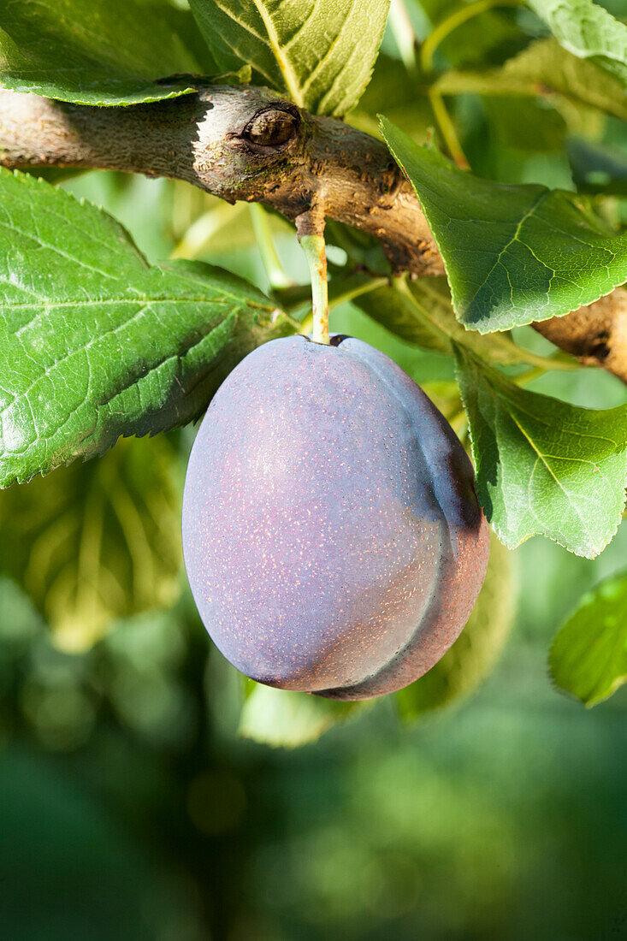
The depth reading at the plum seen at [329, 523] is 0.161 meters.
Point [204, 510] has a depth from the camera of 0.169 meters.
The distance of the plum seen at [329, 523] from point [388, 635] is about 0.020 meters.
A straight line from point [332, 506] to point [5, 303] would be 0.053 meters long.
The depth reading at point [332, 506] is 0.161 meters.
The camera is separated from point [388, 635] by 0.170 meters.
